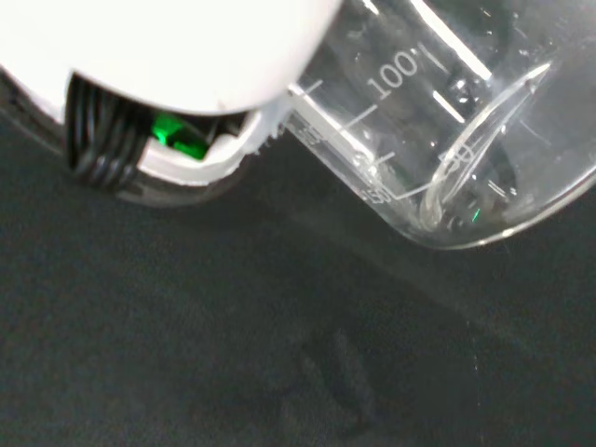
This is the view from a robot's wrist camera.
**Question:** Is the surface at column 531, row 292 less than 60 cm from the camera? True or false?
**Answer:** true

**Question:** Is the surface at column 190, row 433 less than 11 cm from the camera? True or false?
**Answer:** false

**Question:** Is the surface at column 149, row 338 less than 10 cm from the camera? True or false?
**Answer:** false

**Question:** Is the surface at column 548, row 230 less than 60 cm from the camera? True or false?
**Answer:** true

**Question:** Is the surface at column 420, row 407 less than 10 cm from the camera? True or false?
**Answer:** false

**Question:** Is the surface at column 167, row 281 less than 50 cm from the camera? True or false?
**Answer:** true

